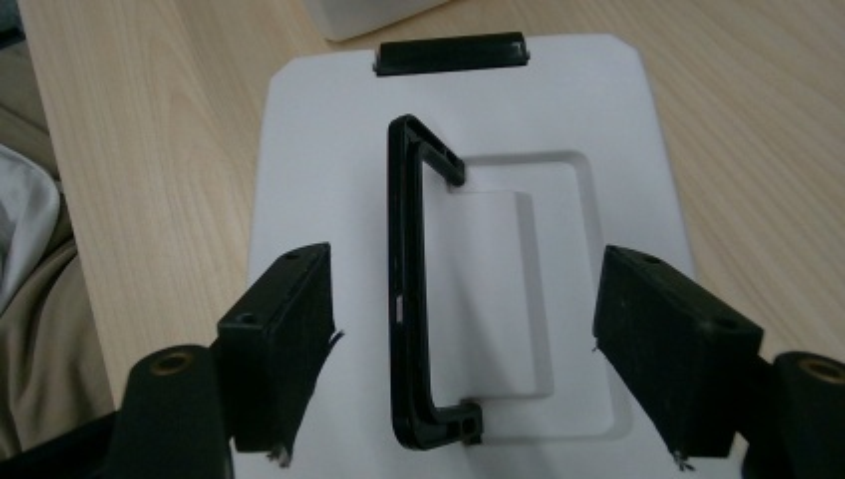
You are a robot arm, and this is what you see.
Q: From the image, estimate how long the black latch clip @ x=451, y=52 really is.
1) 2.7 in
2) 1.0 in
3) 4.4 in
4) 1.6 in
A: 1
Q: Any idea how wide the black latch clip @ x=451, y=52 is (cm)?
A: 1.5 cm
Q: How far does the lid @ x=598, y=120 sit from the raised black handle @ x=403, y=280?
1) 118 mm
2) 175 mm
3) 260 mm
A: 1
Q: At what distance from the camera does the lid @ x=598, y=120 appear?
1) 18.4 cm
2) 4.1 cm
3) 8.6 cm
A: 1
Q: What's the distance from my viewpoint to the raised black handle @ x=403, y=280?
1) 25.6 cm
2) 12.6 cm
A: 2
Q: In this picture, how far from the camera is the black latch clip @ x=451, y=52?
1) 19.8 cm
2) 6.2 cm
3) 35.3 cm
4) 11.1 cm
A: 1
